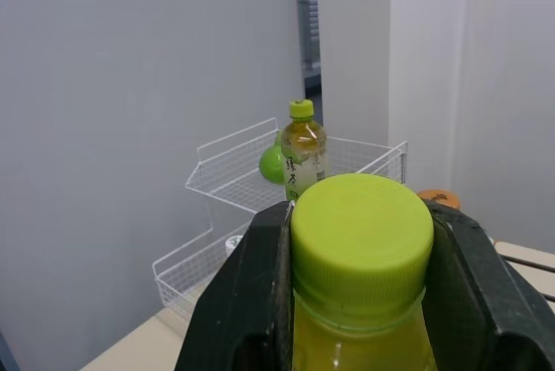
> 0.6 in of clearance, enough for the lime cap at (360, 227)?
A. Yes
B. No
B.
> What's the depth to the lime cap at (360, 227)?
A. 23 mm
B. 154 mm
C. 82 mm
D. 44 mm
C.
